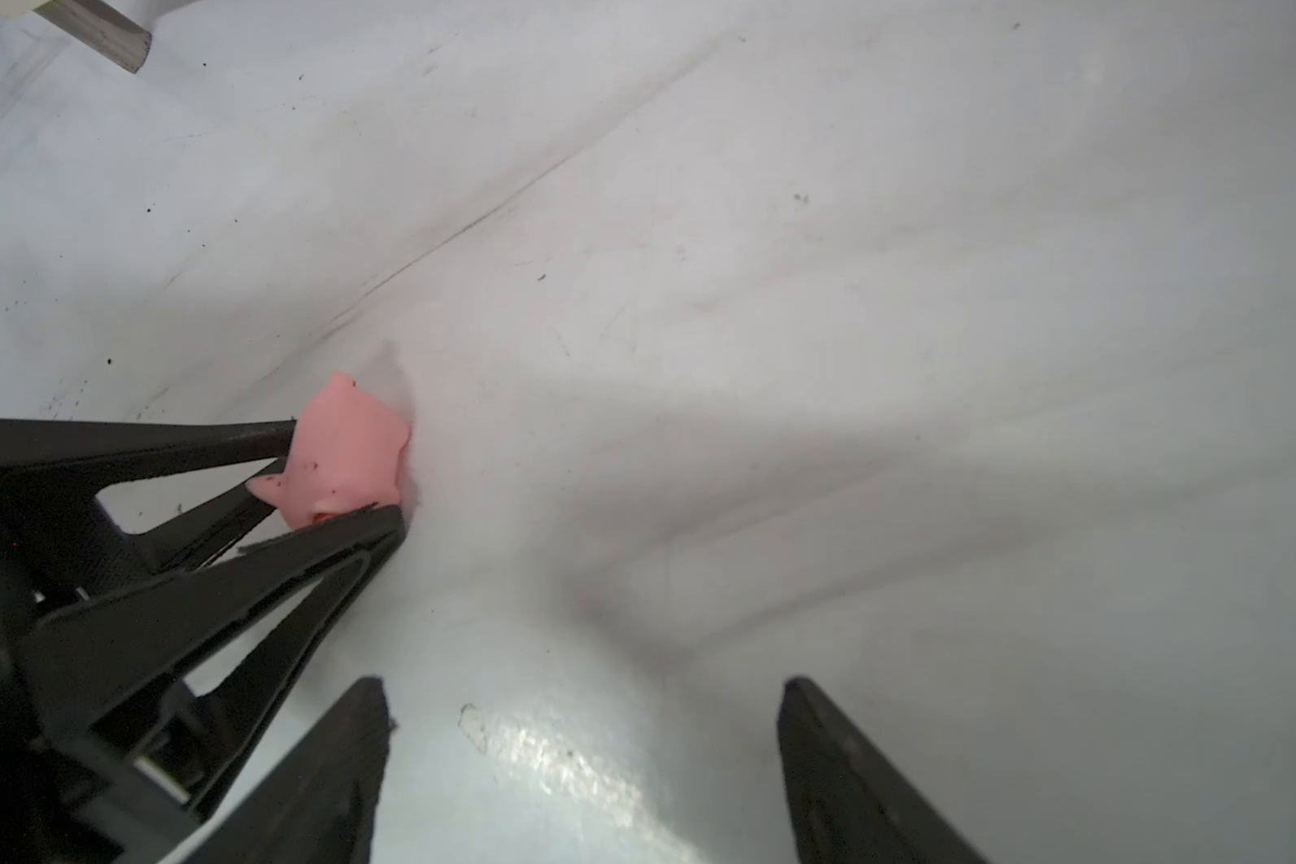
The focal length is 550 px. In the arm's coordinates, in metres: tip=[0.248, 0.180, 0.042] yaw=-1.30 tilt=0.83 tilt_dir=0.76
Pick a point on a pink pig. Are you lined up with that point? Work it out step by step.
Pink pig: pixel (341, 471)
Spot straight below the gripper: (649, 676)
Gap right in the image: about -0.076 m
Gap up in the image: about 0.044 m
Image right, in the arm's axes = (cos(yaw), sin(yaw)) = (cos(-1.30), sin(-1.30)) = (0.267, -0.964)
Image up, in the arm's axes = (-sin(yaw), cos(yaw)) = (0.964, 0.267)
Move = gap right * image right + gap up * image up = -0.076 * (0.267, -0.964) + 0.044 * (0.964, 0.267) = (0.022, 0.085) m
Goal = tip + move = (0.248, 0.180) + (0.022, 0.085) = (0.270, 0.265) m
Distance to move = sqrt(0.022^2 + 0.085^2) = 0.088 m
Lined up (within 0.02 m)? 0.088 >= 0.02, so no
